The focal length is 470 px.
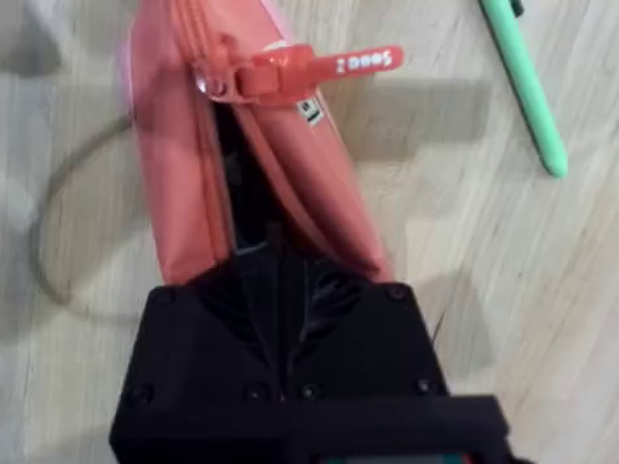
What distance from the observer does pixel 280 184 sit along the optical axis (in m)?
0.184

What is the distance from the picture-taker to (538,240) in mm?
266

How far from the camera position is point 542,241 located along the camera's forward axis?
0.873 feet

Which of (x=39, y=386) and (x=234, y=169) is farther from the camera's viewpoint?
(x=39, y=386)

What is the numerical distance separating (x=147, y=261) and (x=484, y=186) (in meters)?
0.186

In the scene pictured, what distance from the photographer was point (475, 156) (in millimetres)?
250

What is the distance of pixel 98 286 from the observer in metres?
0.260

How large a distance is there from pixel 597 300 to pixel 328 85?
0.638ft

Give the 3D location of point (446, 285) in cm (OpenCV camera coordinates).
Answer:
(7.6, 3.0, 27.1)

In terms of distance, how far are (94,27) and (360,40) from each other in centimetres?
12.9

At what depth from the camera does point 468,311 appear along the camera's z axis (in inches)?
10.87

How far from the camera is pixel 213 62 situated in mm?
169

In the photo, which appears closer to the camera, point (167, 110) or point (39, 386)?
point (167, 110)

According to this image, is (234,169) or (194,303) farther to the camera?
(234,169)

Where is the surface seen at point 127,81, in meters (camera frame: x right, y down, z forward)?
(-0.091, -0.075, 0.229)

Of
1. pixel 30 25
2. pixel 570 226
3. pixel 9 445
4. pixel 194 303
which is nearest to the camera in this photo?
pixel 194 303

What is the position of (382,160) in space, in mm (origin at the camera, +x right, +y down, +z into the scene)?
(37, -37, 248)

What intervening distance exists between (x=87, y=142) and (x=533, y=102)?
0.224 m

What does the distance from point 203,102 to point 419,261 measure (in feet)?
0.493

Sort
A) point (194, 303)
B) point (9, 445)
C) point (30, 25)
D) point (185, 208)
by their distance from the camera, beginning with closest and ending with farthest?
point (194, 303) → point (185, 208) → point (30, 25) → point (9, 445)

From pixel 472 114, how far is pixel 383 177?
0.176ft

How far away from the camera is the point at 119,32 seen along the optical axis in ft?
0.728

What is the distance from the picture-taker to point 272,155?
0.179 m
